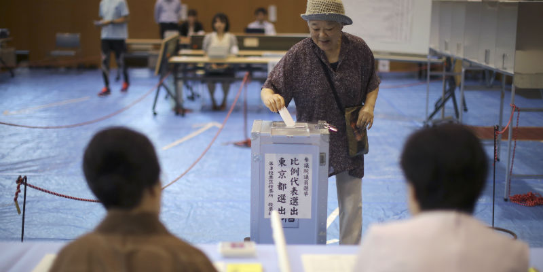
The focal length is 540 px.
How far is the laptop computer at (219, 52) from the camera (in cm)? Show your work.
Edges: (206, 51), (229, 52)
Actual size: about 33.6 cm
Apparent size = sqrt((229 - 206)^2 + (52 - 51)^2) = 23 px
Depth = focal length * actual size / apparent size = 540 * 33.6 / 23 = 788.9 cm
